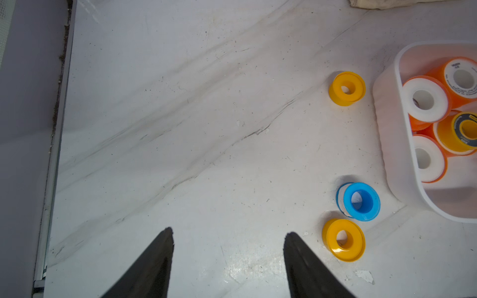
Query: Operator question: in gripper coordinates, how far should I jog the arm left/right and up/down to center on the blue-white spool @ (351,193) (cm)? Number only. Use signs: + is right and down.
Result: [18, 9]
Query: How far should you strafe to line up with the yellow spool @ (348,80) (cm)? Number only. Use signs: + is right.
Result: 21
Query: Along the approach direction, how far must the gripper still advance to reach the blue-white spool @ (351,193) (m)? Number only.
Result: 0.14
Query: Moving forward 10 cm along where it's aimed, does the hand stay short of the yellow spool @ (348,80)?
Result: Yes
